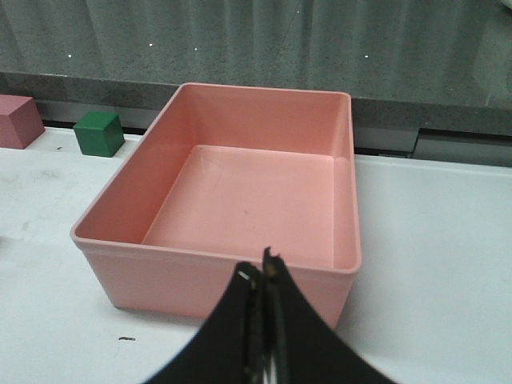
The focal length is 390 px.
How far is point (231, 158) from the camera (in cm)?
58.9
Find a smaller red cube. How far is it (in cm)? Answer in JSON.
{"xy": [22, 127], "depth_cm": 61.0}
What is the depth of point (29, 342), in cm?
36.4
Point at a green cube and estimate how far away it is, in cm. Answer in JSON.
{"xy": [98, 131], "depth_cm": 57.2}
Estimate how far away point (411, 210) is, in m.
0.504
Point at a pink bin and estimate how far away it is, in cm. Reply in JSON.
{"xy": [238, 171], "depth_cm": 56.4}
